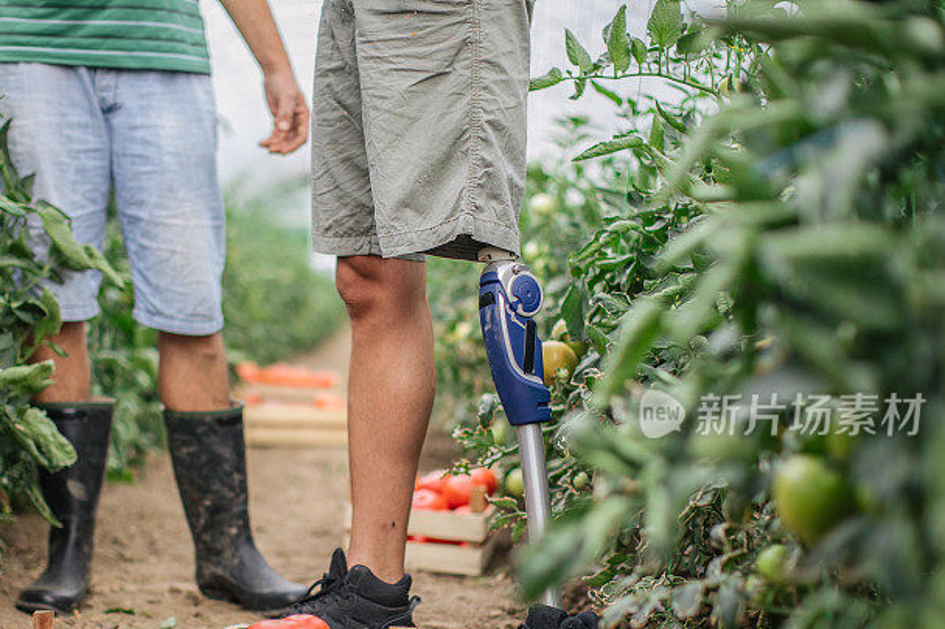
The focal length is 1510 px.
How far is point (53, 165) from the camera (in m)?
2.370
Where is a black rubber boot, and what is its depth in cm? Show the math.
Location: (72, 507)
Edges: (55, 611), (89, 403)
Size in the image = √((89 - 55)² + (611 - 403)²) = 211 px
Actual size ≈ 34.1 cm
Distance = focal length × actual size / size in the image = 1510 × 34.1 / 211 = 244.0 cm
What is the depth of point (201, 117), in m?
2.458
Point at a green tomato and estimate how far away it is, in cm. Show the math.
Location: (810, 497)
Edges: (790, 458), (829, 528)
Size in the image = √((829 - 790)² + (528 - 458)²) = 80 px
Actual size ≈ 6.5 cm
Distance = focal length × actual size / size in the image = 1510 × 6.5 / 80 = 122.7 cm
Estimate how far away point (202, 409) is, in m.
2.510
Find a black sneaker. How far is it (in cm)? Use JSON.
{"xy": [348, 608], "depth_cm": 201.0}
